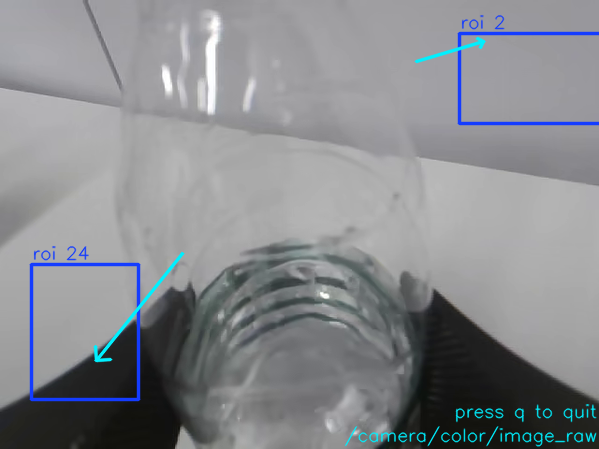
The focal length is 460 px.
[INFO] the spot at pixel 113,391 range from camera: 74 mm
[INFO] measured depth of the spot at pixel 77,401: 70 mm
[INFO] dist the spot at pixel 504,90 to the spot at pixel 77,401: 264 mm
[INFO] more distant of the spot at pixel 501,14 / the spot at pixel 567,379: the spot at pixel 501,14
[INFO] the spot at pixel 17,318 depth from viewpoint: 255 mm
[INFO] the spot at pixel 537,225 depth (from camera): 236 mm
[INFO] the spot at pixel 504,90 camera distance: 265 mm
